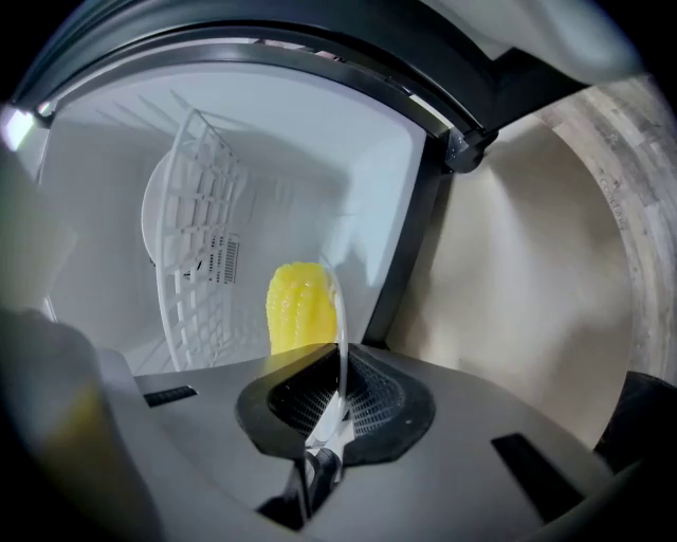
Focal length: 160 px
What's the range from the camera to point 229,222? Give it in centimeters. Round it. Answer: 22 centimeters.
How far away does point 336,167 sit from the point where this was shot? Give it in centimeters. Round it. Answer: 16 centimeters.
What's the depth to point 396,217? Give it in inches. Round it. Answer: 4 inches.
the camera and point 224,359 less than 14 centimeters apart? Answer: No.
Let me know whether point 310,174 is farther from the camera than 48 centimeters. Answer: No.
